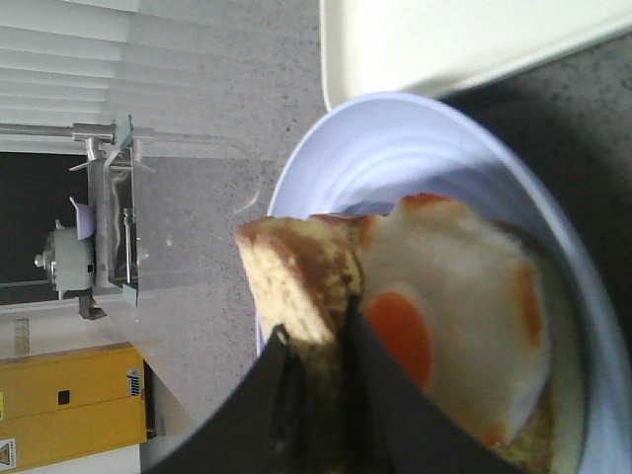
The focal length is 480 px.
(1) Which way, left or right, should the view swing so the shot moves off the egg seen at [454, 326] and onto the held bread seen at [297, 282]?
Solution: left
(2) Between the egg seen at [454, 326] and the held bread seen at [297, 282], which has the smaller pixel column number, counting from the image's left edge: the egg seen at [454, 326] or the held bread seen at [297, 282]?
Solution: the held bread
